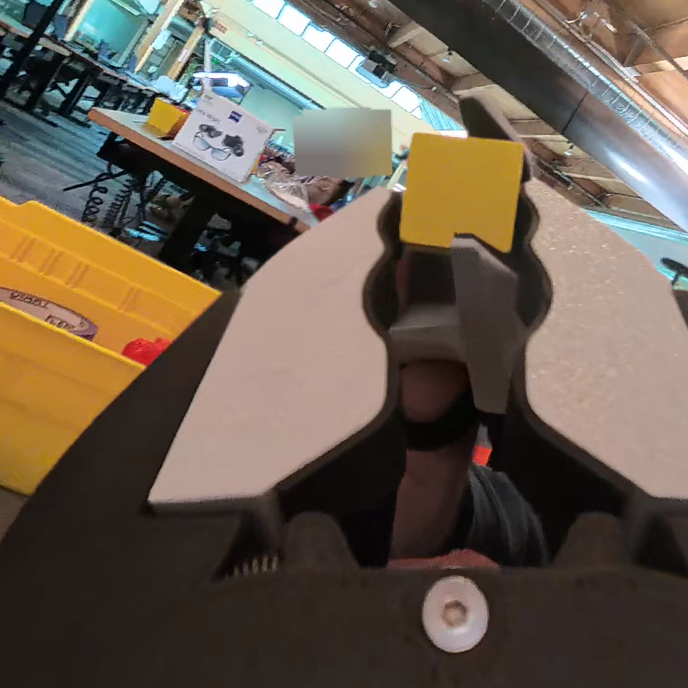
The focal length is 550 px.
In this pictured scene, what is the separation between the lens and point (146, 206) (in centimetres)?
371.7

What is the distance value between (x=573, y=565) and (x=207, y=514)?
40 millimetres

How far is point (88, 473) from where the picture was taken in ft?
0.253

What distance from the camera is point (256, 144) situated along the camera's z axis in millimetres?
1852

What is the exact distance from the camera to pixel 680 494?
0.060 metres

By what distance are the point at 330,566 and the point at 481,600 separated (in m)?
0.016

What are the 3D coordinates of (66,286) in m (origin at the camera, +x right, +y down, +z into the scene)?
(-0.230, -0.062, 0.537)

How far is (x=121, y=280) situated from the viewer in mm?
540

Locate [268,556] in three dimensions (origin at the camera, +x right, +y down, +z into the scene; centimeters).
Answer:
(-0.7, 2.3, 7.4)

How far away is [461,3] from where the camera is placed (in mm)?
3769

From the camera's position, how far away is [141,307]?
0.548 metres

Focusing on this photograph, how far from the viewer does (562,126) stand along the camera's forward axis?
4.281 m

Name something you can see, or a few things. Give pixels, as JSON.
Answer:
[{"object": "tape roll", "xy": [40, 313]}]
